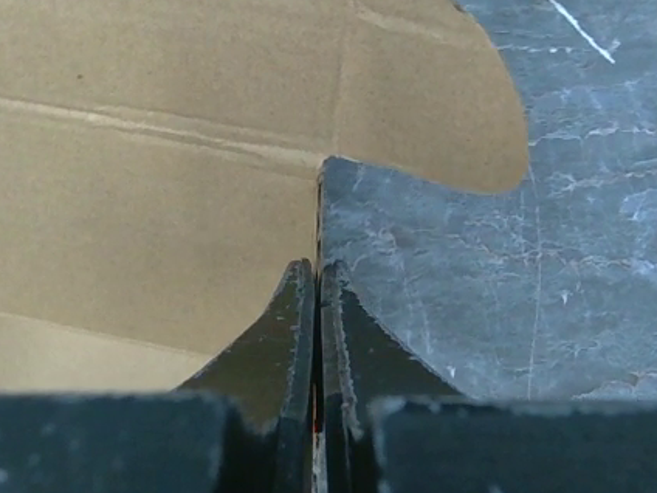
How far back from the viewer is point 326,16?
119 mm

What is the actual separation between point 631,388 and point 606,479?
0.910ft

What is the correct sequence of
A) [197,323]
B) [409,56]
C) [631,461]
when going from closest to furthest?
[631,461], [409,56], [197,323]

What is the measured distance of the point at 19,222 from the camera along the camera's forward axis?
17.6cm

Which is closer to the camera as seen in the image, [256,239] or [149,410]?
[149,410]

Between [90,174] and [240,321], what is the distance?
0.059m

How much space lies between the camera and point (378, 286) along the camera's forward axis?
288mm

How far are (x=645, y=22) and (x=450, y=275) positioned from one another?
150 mm

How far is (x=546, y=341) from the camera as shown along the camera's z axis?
284mm

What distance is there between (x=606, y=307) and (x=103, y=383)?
0.690ft

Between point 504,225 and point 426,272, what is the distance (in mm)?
40

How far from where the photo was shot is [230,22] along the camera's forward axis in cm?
12.2

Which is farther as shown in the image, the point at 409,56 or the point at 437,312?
the point at 437,312

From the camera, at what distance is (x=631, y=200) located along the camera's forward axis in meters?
0.291

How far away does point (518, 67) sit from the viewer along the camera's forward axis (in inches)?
11.80

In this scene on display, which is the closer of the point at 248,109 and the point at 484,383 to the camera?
the point at 248,109

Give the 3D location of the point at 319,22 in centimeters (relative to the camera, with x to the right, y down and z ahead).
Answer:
(-0.2, -4.1, 12.0)

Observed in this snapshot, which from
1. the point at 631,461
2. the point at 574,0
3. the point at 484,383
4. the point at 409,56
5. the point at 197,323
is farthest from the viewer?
the point at 574,0

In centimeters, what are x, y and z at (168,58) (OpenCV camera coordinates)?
(-3.2, -3.7, 12.9)

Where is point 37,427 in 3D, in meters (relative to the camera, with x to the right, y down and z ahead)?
(-0.014, 0.009, 0.034)

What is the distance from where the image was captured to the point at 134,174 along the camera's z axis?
155 mm

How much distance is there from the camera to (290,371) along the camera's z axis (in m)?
0.087

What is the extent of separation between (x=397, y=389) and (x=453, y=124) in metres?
0.066
